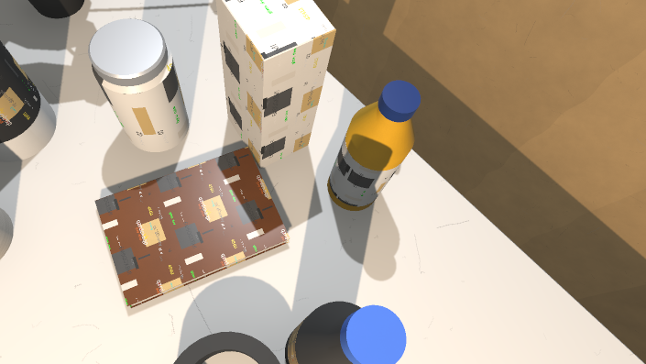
What is the true 3D distance from the book located at column 189, row 225 to the bottle located at column 374, row 147?
Estimated: 20.8 cm.
Find the depth of the book located at column 189, row 225.
Roughly 44.1 cm.
Let me know the depth of the jar located at column 140, row 82.
I'd estimate 37.0 cm.
Let me know the depth of the bottle located at column 374, row 147.
It's roughly 36.9 cm from the lens.
20 cm — is the spot at pixel column 4, row 132 closer than that to the camera?
No
Guess how far the spot at pixel column 127, row 26 is from the lens.
The camera is 37.9 cm from the spot at pixel column 127, row 26.
How much farther from the camera is the spot at pixel column 142, row 7 than the spot at pixel column 158, row 281?
By about 14.6 cm.
Is the spot at pixel column 180, row 139 more than 110 cm from where the picture was taken?
No
